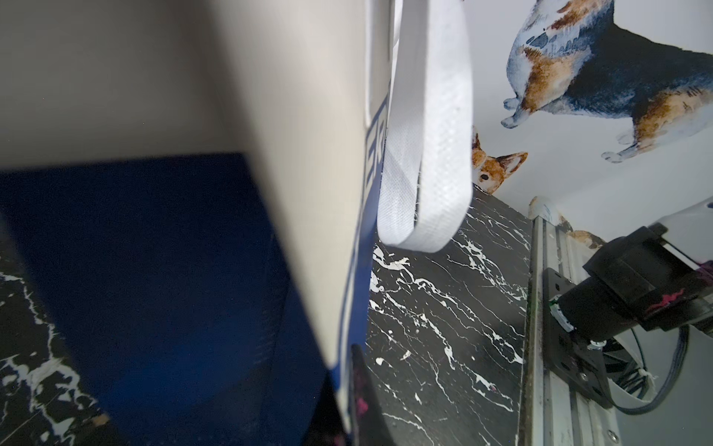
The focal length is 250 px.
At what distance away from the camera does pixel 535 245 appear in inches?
19.11

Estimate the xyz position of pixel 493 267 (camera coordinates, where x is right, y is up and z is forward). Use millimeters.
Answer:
(230, -74, 396)

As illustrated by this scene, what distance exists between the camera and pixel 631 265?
266 mm

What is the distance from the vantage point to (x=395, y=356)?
0.240 meters

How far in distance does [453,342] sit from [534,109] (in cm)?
50.7

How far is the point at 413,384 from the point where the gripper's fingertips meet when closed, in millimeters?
172

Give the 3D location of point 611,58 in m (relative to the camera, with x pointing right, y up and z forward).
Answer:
(0.463, 0.261, 0.438)

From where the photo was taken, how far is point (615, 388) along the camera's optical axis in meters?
0.302

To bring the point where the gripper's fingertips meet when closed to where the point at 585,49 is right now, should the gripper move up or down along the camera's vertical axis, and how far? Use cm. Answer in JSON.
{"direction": "up", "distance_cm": 33.6}

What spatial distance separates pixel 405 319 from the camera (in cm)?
27.3

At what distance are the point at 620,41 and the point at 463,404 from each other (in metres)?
0.602

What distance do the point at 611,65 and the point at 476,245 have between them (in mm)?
388

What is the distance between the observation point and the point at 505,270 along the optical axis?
398 millimetres

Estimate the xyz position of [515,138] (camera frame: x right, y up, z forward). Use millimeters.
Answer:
(378, 168, 564)

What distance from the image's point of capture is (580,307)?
31.7cm

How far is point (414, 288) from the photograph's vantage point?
0.308 m

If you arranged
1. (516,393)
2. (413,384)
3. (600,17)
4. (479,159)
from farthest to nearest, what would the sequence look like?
1. (479,159)
2. (600,17)
3. (516,393)
4. (413,384)

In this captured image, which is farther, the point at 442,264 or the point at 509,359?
the point at 442,264

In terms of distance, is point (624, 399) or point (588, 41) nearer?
point (624, 399)

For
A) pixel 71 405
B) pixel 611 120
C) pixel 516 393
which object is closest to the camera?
pixel 71 405

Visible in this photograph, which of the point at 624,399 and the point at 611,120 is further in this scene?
the point at 611,120

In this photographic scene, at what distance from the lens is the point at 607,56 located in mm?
439

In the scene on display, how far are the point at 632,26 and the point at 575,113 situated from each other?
0.435ft

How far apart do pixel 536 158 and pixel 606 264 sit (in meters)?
0.346

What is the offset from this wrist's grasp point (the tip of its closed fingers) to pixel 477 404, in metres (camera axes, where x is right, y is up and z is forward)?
(0.122, -0.116, 0.140)

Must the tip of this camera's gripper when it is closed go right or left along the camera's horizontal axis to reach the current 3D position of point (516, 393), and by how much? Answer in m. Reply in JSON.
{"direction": "right", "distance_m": 0.173}

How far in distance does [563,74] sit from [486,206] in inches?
10.73
